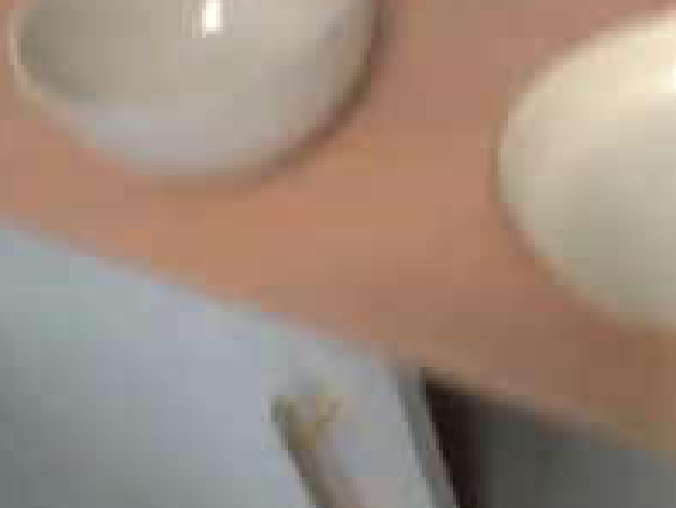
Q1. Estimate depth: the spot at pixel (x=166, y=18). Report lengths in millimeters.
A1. Looks like 505 millimeters.

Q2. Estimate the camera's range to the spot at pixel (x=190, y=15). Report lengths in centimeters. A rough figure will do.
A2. The spot at pixel (x=190, y=15) sits about 51 centimeters away.

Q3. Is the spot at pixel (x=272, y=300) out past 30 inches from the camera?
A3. no

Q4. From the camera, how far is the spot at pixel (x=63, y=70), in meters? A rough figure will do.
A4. It's roughly 0.46 meters from the lens.

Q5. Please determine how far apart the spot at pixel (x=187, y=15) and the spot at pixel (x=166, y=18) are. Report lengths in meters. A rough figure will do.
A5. Best guess: 0.01 meters.

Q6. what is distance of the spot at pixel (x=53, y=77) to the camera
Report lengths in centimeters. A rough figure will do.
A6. About 44 centimeters from the camera.

